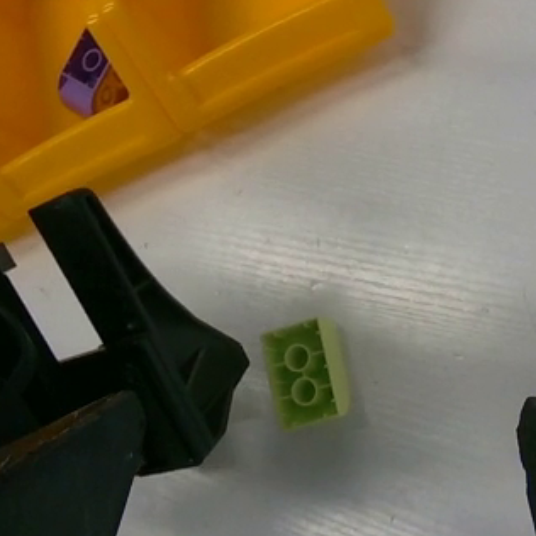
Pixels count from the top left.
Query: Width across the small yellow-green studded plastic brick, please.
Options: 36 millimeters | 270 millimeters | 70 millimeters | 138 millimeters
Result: 36 millimeters
